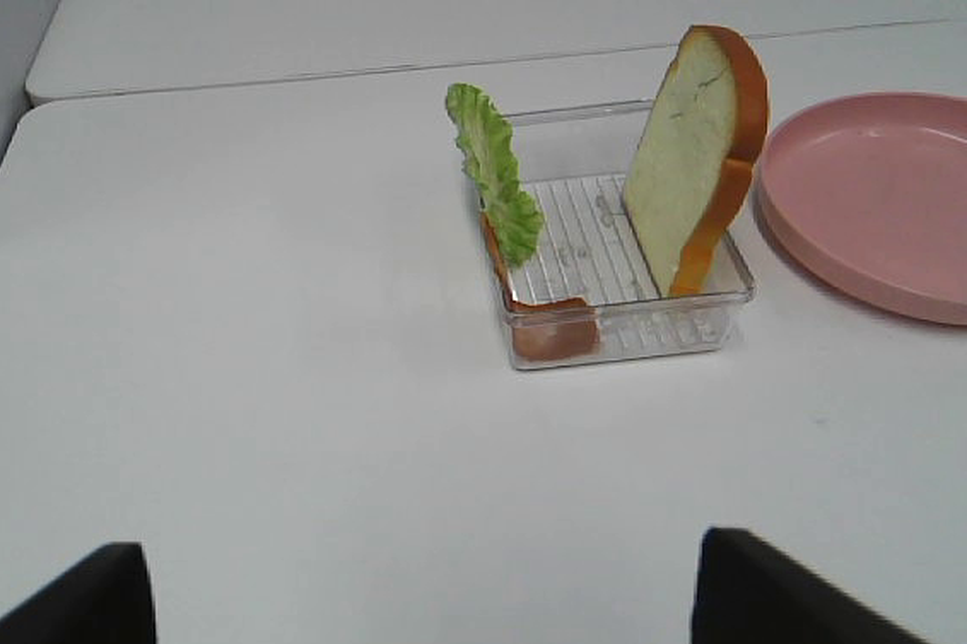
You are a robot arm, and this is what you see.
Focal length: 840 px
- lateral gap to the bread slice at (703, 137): Right: 16 cm.
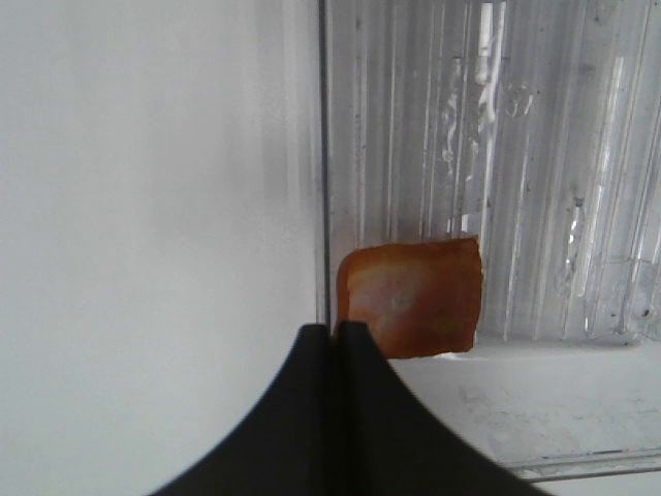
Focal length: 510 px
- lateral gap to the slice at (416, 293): Right: 3 cm.
